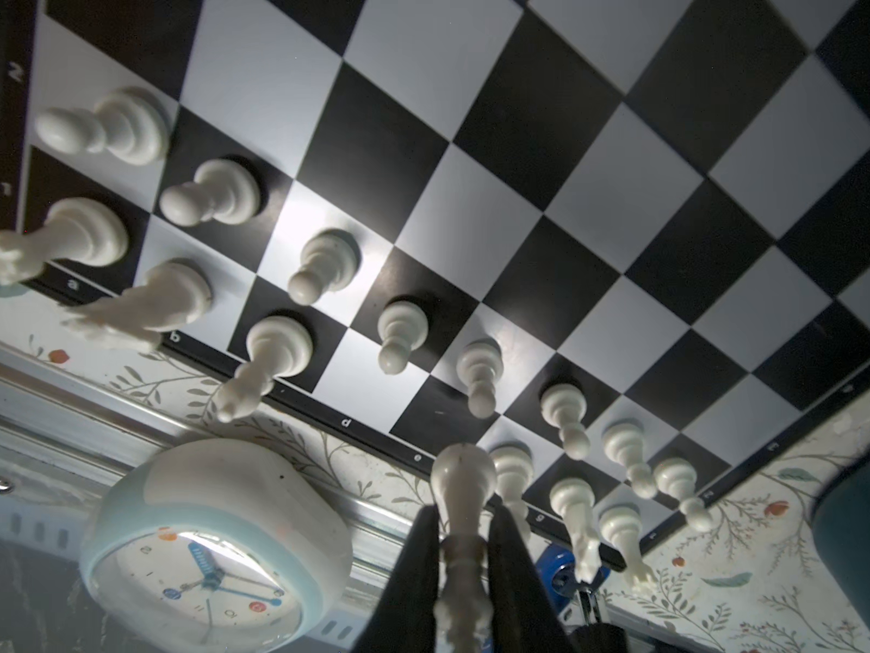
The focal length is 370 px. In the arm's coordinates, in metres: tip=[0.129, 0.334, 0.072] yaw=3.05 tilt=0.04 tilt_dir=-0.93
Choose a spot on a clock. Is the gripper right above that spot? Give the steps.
Clock: at (211, 543)
Where the gripper would land: (463, 527)
Gap right in the image ≈ -0.103 m
Gap up in the image ≈ -0.056 m
Image right, in the arm's axes = (cos(yaw), sin(yaw)) = (cos(3.05), sin(3.05)) = (-0.996, 0.091)
Image up, in the arm's axes = (-sin(yaw), cos(yaw)) = (-0.091, -0.996)
Move = gap right * image right + gap up * image up = -0.103 * (-0.996, 0.091) + (-0.056) * (-0.091, -0.996) = (0.108, 0.046) m
New position = tip + move = (0.129, 0.334) + (0.108, 0.046) = (0.237, 0.380) m
Distance to move = sqrt(0.108^2 + 0.046^2) = 0.117 m
Lined up (within 0.02 m)? 0.117 >= 0.02, so no
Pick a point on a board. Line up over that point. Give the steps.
Board: at (528, 169)
Where the gripper would land: (463, 527)
Gap right in the image ≈ 0.017 m
Gap up in the image ≈ 0.077 m
Image right, in the arm's axes = (cos(yaw), sin(yaw)) = (cos(3.05), sin(3.05)) = (-0.996, 0.091)
Image up, in the arm's axes = (-sin(yaw), cos(yaw)) = (-0.091, -0.996)
Move = gap right * image right + gap up * image up = 0.017 * (-0.996, 0.091) + 0.077 * (-0.091, -0.996) = (-0.024, -0.075) m
New position = tip + move = (0.129, 0.334) + (-0.024, -0.075) = (0.105, 0.259) m
Distance to move = sqrt((-0.024)^2 + (-0.075)^2) = 0.079 m
Lined up before moving (within 0.02 m)? 0.079 >= 0.02, so no
